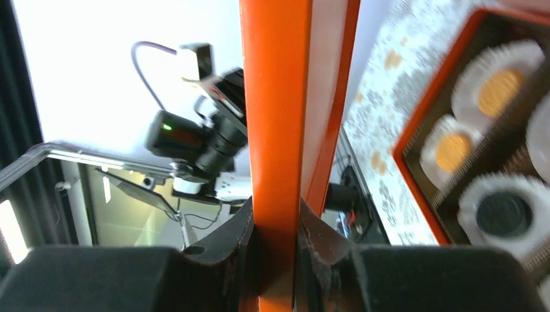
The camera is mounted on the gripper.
Depth reading at point x=124, y=143? Tell me briefly. Around 91.7 cm.
The lid near x=275, y=97 — depth? Tell me briefly. Approximately 7.2 cm.
The white liner near x=467, y=91 — depth? Tell me briefly. Roughly 34.1 cm from the viewpoint.
How far away from the viewer does point x=52, y=99 sit? Answer in a sentence. That's 84.0 cm.
